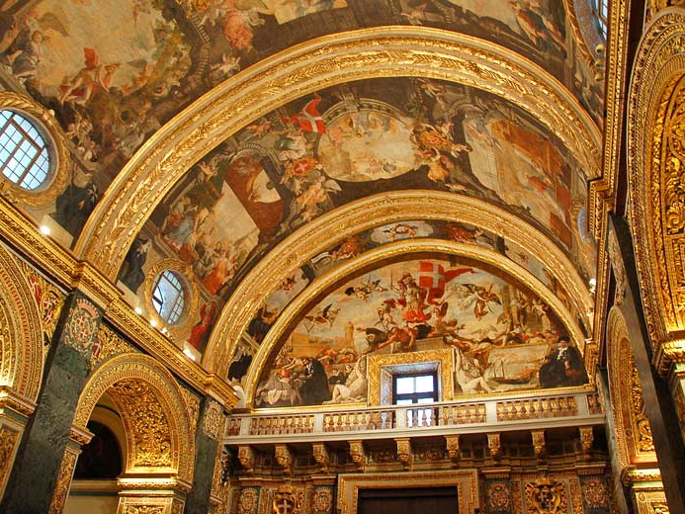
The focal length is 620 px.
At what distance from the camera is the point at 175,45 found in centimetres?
1197

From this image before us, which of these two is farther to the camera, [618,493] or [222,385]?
[222,385]

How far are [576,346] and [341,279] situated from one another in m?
6.65

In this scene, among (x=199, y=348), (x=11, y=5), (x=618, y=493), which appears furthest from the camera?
(x=199, y=348)

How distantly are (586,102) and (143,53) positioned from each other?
7945 millimetres

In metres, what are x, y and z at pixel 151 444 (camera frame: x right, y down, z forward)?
(-4.30, 4.22, 13.97)

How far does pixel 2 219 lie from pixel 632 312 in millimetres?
9500

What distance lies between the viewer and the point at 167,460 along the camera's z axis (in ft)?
45.3

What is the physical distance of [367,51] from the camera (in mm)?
12875

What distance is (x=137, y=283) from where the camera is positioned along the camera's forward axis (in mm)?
13463

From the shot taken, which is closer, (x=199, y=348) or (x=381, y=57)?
(x=381, y=57)

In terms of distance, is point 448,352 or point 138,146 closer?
point 138,146

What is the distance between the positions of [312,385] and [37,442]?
809 cm

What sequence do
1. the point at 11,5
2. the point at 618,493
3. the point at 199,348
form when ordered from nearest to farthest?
the point at 11,5 → the point at 618,493 → the point at 199,348

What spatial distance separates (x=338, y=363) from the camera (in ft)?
56.3

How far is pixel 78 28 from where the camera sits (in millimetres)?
10810

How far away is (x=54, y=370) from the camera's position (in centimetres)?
1065

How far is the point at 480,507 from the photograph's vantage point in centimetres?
1396

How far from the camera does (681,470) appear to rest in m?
6.41

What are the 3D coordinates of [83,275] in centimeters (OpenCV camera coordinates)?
(-481, 34, 1149)

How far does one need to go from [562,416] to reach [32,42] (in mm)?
12865

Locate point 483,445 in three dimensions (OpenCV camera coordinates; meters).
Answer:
(3.31, 4.42, 14.74)

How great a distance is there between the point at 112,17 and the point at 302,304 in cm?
943
